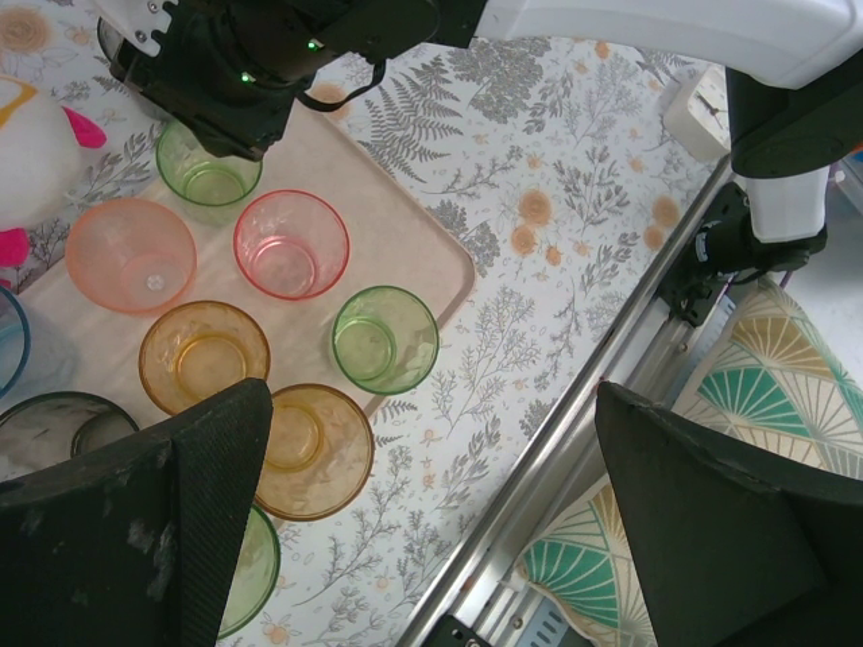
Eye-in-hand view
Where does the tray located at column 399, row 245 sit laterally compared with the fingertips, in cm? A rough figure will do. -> For the tray located at column 399, row 245: 3 centimeters to the left.
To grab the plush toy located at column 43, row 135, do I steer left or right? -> For the plush toy located at column 43, row 135, it's left.
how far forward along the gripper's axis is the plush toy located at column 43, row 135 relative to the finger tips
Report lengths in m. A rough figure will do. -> I'd say 0.25 meters.
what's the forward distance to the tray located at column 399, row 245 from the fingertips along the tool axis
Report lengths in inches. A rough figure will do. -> Approximately 12 inches.
